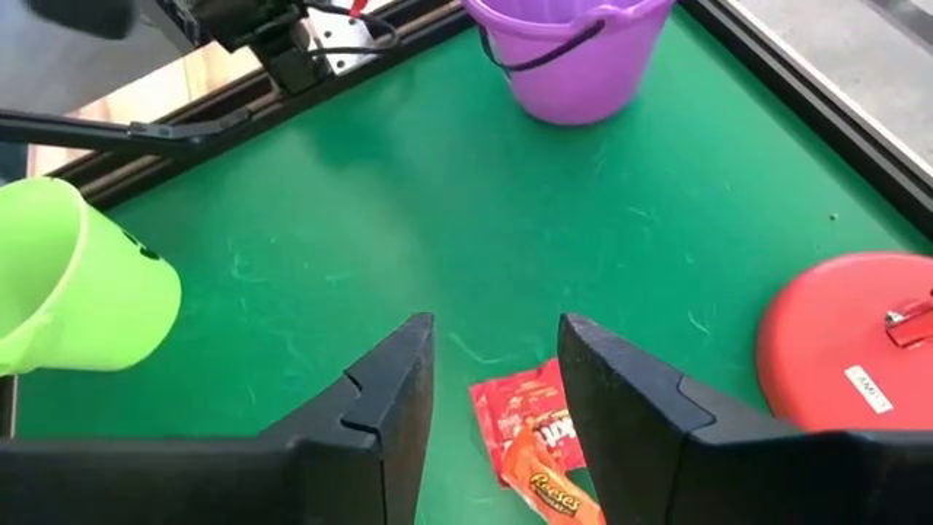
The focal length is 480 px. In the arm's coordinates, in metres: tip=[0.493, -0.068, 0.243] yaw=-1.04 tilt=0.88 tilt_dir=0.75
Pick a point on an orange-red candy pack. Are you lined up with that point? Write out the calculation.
Orange-red candy pack: pixel (532, 444)
Where the gripper would land, going straight down: (571, 453)
Error right in the picture ≈ -0.023 m
Error up in the picture ≈ 0.004 m
Picture right, in the arm's axes = (cos(yaw), sin(yaw)) = (cos(-1.04), sin(-1.04)) = (0.506, -0.862)
Picture up, in the arm's axes = (-sin(yaw), cos(yaw)) = (0.862, 0.506)
Move = error right × picture right + error up × picture up = -0.023 × (0.506, -0.862) + 0.004 × (0.862, 0.506) = (-0.008, 0.022) m
Goal = tip + move = (0.493, -0.068) + (-0.008, 0.022) = (0.485, -0.046) m
Length of the move = √((-0.008)² + 0.022²) = 0.023 m
Lined up (within 0.02 m)? 0.023 ≥ 0.02, so no
